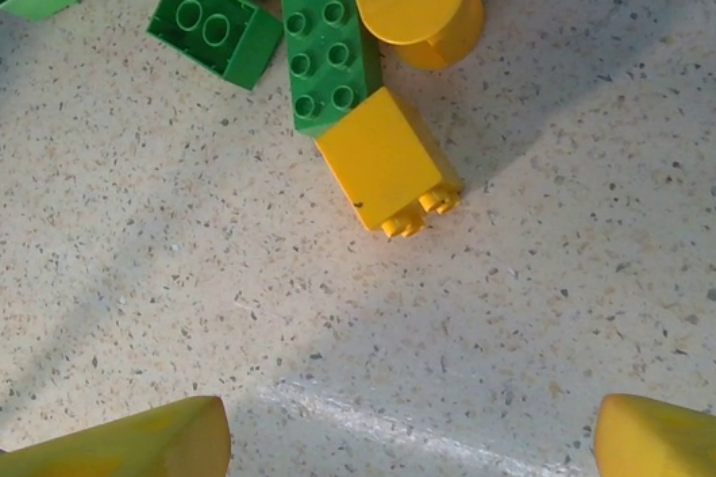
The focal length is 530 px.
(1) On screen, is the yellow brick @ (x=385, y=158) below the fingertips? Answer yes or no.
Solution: no
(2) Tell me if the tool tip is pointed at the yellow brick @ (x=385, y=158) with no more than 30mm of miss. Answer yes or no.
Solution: yes
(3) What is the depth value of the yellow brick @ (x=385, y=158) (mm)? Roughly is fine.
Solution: 176mm
